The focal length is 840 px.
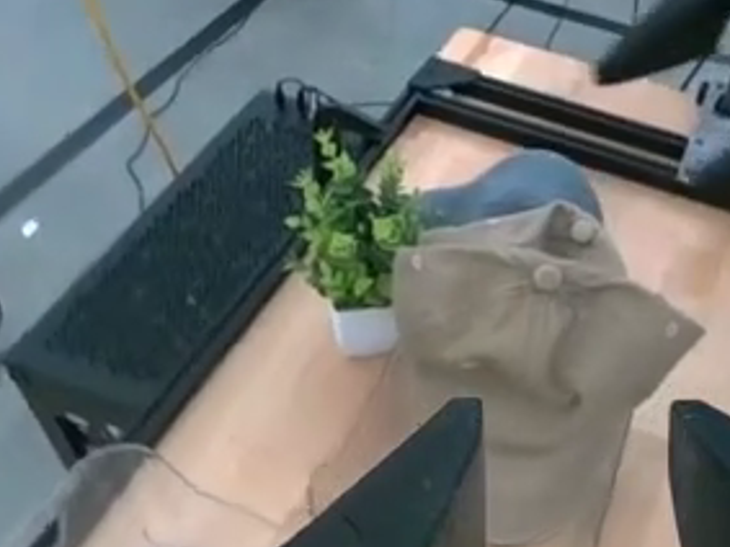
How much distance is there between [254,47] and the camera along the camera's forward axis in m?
2.54

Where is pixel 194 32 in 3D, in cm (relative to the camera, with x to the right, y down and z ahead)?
(-49.5, -71.8, 258.8)

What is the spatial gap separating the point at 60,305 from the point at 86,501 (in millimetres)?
540

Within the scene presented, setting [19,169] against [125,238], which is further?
[19,169]

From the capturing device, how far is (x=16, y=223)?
79.51 inches

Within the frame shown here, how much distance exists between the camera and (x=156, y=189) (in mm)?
2099

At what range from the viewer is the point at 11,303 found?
1.86 metres

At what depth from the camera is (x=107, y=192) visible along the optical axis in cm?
209.5

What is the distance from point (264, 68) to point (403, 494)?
247.4 centimetres

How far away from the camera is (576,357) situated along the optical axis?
1.542 feet

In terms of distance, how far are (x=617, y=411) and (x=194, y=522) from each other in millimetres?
298

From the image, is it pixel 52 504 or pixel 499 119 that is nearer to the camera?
pixel 52 504

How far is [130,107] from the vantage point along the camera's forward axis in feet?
7.62

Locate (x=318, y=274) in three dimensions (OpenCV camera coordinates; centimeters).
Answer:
(-3.1, 0.1, 61.0)

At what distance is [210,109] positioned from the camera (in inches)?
91.43

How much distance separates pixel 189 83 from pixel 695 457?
2.44m

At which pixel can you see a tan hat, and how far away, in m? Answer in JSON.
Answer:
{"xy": [532, 359], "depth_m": 0.462}

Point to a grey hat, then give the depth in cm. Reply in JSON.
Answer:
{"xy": [509, 192], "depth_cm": 71.7}

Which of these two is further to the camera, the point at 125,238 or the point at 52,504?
the point at 125,238
